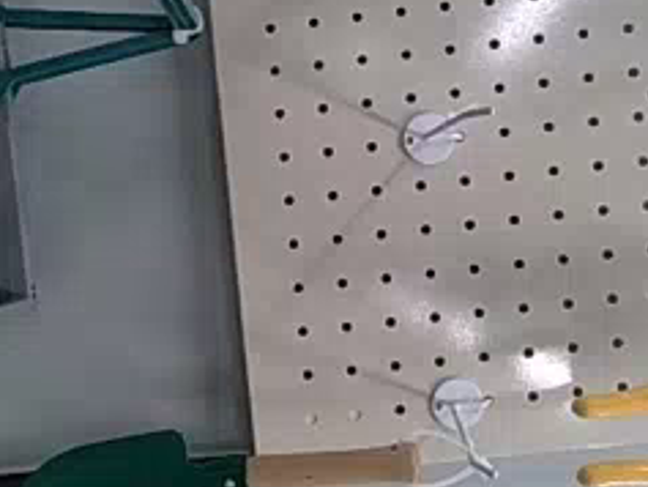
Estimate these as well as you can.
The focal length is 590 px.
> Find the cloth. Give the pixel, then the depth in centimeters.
I don't see any cloth in this image.
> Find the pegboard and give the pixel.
(512, 247)
